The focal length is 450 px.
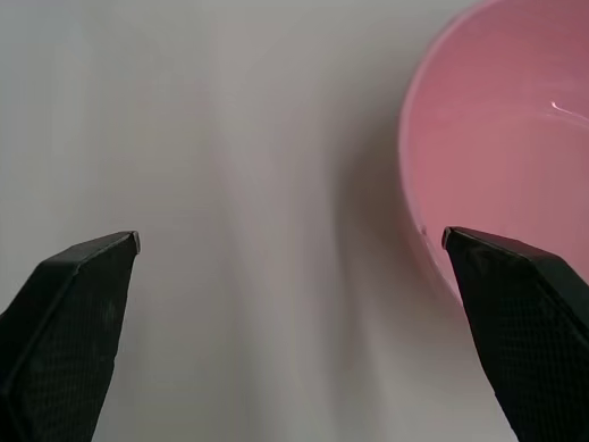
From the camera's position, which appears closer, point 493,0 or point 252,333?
point 493,0

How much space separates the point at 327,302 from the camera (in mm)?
180

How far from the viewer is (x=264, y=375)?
170 mm

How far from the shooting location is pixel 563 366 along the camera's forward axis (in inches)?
2.57

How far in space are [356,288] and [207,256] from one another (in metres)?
0.062

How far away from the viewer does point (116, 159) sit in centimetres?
19.0

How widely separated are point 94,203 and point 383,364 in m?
0.133

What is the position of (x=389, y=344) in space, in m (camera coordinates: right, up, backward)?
(0.037, -0.048, -0.178)

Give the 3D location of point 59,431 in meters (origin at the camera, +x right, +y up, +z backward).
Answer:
(-0.034, -0.030, -0.064)

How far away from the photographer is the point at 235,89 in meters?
0.201

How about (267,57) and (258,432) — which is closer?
(258,432)

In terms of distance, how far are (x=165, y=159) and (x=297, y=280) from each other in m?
0.077

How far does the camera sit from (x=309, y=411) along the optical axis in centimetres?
16.7

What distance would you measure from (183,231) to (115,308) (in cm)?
10.0

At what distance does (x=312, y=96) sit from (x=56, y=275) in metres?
0.155

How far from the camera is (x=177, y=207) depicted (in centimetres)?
18.6

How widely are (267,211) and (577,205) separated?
130mm

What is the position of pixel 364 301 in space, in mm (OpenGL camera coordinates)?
(28, -32, -182)

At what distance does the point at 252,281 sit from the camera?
18.0 centimetres

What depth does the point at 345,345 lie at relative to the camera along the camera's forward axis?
0.176m

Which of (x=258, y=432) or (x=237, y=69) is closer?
(x=258, y=432)
